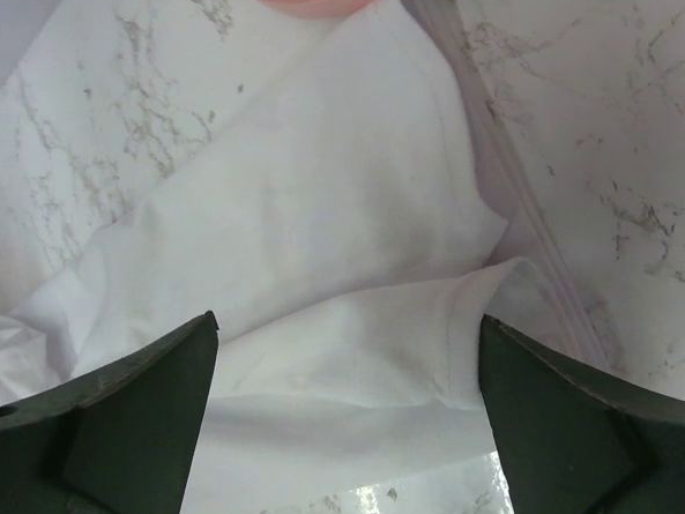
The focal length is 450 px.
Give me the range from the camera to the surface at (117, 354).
0.324 meters
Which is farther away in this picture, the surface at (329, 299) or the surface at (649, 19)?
the surface at (329, 299)
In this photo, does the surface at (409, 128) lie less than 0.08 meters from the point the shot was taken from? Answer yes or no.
no
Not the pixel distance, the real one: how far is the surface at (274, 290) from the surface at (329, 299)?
0.048 meters
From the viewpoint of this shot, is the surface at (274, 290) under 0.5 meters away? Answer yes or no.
yes
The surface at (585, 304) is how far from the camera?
0.155 meters
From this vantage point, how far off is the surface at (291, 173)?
0.228 meters
